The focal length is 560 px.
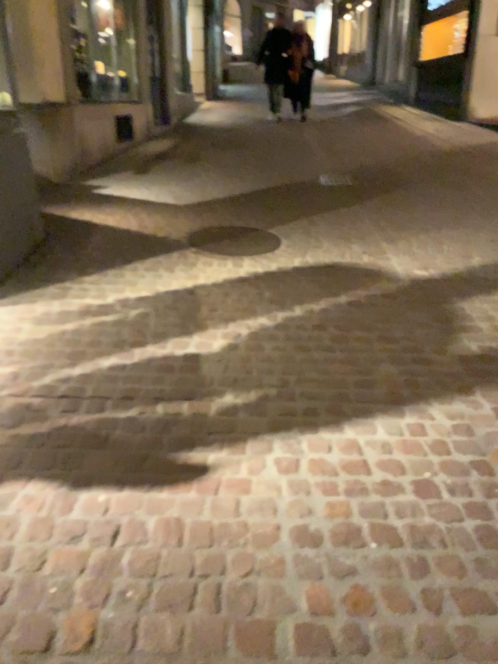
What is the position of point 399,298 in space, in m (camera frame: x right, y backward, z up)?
(0.89, -3.25, 0.15)

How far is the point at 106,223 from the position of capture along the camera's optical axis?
169 inches

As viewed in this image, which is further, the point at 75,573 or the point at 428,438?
the point at 428,438

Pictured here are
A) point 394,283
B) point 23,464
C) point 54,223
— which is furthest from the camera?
point 54,223

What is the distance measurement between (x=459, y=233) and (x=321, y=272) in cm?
135

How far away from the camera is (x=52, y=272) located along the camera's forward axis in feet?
11.6

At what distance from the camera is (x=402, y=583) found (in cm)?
151

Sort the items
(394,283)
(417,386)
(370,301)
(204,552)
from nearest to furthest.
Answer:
(204,552), (417,386), (370,301), (394,283)

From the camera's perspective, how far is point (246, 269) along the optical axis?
11.9ft

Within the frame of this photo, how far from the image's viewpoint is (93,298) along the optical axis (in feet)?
10.3

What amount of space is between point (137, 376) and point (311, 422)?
2.62 ft

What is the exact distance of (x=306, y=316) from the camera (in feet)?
9.89

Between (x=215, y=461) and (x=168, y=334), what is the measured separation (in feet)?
3.23

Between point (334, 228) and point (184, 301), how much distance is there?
173cm

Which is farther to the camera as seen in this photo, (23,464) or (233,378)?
(233,378)

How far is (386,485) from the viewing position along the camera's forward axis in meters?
1.85

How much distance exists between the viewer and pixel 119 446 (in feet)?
6.57

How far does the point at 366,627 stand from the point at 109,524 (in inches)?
30.9

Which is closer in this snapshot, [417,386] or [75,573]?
[75,573]

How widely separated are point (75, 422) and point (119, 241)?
2.25 meters

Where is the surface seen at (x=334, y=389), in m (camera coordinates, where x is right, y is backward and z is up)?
(0.37, -2.37, -0.27)

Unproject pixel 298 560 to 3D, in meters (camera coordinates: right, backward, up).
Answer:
(0.14, -1.58, -0.67)

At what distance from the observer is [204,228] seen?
4.31 metres
